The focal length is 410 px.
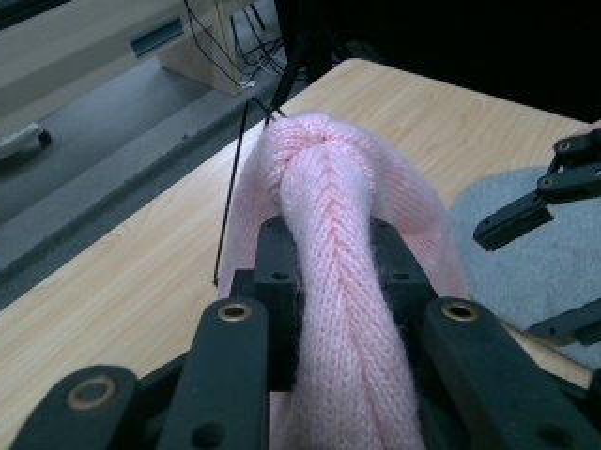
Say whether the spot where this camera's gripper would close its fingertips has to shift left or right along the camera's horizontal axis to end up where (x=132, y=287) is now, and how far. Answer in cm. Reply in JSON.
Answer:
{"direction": "left", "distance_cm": 19.0}

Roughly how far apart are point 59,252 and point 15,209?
13.38 inches

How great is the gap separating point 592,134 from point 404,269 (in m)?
0.19

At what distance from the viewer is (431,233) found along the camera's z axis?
0.14 m

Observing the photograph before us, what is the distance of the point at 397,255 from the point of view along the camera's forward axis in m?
0.09

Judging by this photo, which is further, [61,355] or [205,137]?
[205,137]

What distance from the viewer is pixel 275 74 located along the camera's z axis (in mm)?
1888

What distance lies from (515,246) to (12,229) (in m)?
1.55

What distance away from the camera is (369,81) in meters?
0.66

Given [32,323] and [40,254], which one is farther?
[40,254]

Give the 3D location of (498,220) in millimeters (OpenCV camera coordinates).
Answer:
(111, -3, 233)

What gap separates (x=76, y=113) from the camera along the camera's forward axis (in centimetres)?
182.5

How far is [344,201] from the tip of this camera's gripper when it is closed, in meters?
0.02

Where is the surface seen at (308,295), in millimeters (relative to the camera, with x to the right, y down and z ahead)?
(2, 14, 82)

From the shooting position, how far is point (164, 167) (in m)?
1.51

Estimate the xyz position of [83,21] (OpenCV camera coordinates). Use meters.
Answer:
(-0.662, -0.622, 1.207)

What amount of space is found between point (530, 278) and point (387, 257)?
1.216 ft

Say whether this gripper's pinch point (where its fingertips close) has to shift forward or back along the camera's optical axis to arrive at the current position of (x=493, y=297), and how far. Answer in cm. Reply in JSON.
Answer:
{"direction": "forward", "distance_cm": 27.2}

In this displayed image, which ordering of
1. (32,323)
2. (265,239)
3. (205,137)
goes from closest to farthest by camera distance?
(265,239) < (32,323) < (205,137)

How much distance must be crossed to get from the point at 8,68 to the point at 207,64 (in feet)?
2.67

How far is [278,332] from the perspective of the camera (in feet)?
0.26

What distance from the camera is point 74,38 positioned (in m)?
1.21

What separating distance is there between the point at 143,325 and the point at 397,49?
1254 millimetres

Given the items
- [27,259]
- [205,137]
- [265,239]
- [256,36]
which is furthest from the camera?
[256,36]

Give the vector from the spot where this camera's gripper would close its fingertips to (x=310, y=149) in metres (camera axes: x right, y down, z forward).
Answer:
(-0.002, -0.029, 0.000)

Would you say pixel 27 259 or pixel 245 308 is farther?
pixel 27 259

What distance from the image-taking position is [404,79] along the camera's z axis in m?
0.66
